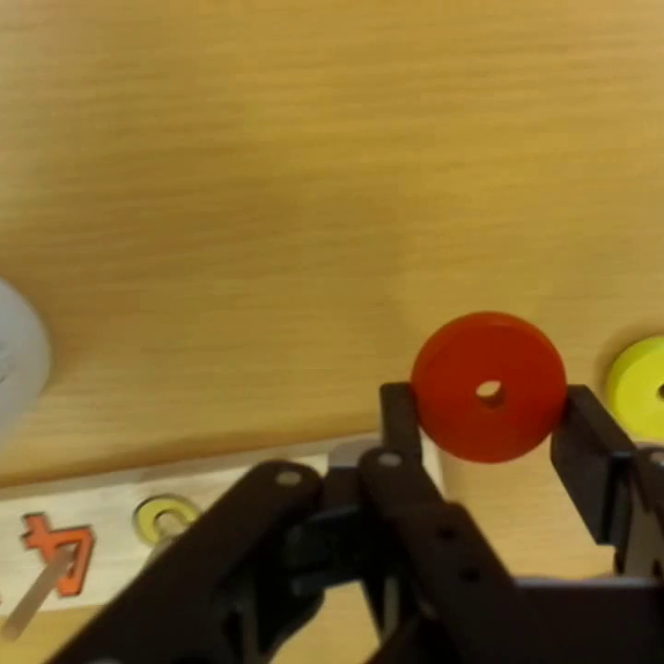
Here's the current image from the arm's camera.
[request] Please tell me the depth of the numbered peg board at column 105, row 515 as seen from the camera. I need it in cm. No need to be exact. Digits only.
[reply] 26
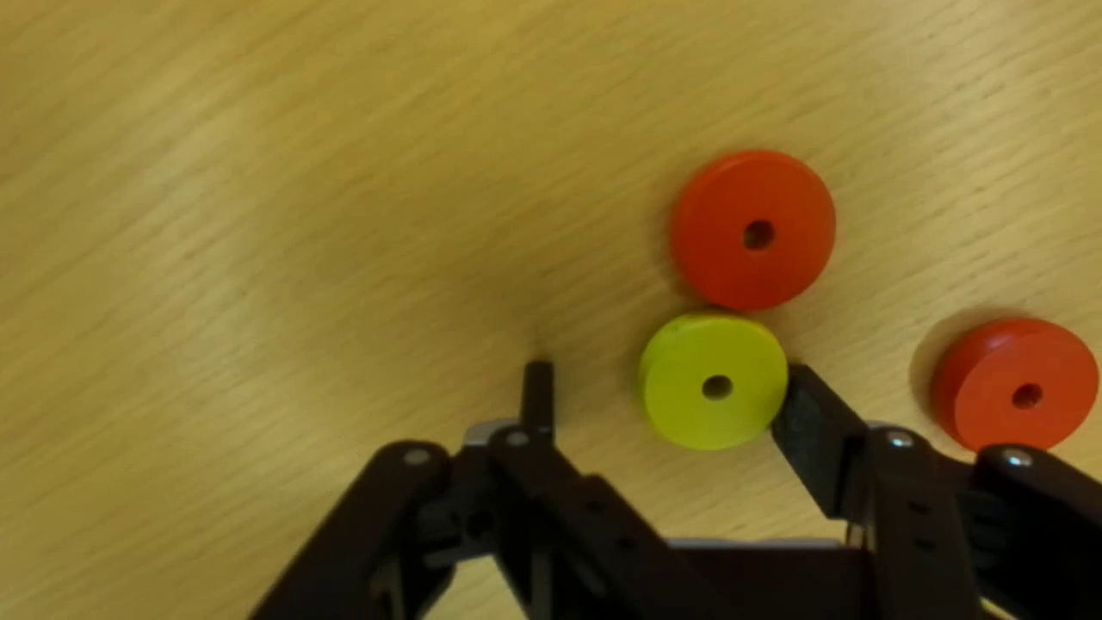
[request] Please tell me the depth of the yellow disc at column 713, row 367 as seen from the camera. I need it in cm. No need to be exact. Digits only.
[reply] 15
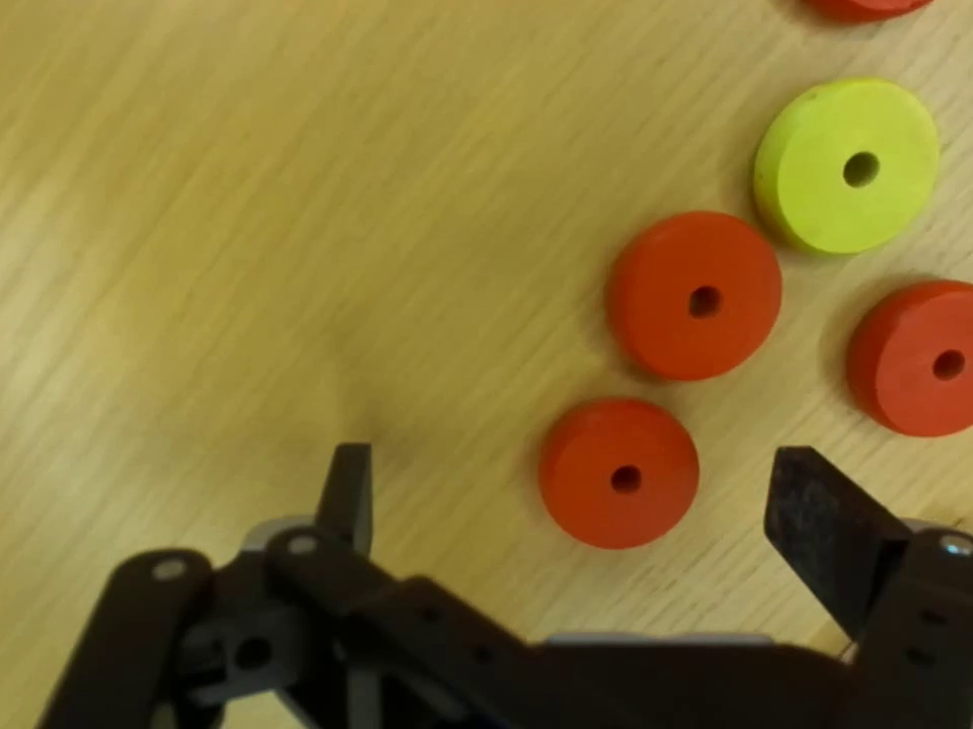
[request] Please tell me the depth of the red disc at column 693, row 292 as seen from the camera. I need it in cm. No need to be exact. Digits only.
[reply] 16
